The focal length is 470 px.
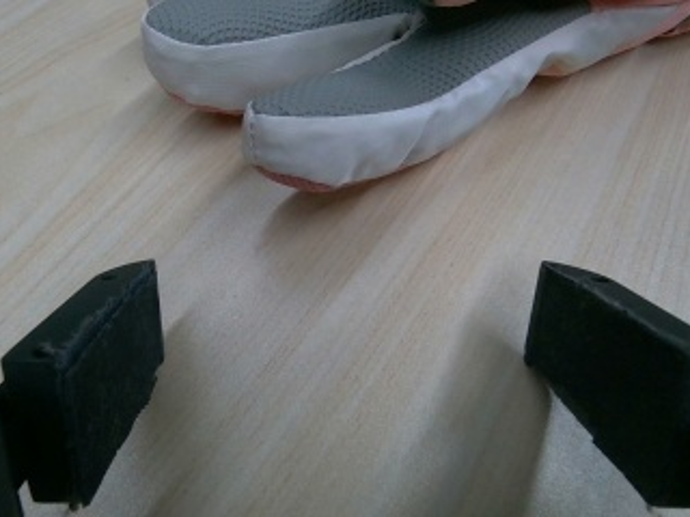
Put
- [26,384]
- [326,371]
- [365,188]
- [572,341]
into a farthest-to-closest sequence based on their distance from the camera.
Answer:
[365,188], [326,371], [572,341], [26,384]

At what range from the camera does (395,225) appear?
0.121 m

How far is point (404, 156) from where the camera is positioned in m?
0.107

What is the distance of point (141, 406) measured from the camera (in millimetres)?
85

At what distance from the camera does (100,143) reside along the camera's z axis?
0.126m

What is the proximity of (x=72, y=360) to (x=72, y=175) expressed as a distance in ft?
0.265

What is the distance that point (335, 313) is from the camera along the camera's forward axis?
0.108m

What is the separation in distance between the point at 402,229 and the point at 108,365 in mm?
76

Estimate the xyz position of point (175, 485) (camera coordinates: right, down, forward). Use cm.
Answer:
(-3.3, 4.5, 8.9)

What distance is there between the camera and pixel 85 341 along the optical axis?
6.2 centimetres

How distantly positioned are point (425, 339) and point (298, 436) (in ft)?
0.116

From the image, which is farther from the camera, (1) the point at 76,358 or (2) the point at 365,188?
(2) the point at 365,188

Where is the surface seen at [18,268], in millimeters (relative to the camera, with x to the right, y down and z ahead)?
(-79, 2, 107)

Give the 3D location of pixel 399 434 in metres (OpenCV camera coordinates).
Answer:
(0.011, 0.036, 0.097)

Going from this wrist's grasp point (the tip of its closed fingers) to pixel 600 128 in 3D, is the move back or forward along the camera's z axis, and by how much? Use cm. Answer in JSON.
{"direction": "forward", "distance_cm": 2.9}

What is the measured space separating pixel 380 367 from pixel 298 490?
3.0cm

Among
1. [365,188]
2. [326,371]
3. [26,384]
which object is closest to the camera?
[26,384]

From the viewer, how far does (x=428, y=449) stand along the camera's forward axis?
0.317 ft

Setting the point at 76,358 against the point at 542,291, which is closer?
the point at 76,358

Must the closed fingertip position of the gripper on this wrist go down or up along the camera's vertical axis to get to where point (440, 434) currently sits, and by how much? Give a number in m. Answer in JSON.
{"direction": "down", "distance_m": 0.029}

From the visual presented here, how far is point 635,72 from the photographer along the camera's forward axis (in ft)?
0.509

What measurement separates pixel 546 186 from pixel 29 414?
12.7 cm

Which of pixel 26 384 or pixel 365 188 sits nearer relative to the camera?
pixel 26 384

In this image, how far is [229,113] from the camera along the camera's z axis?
122mm

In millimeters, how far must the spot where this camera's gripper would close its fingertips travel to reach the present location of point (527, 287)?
44

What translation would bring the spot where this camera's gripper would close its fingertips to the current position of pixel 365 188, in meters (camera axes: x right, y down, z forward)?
(0.006, -0.026, 0.012)

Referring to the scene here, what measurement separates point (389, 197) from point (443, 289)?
29mm
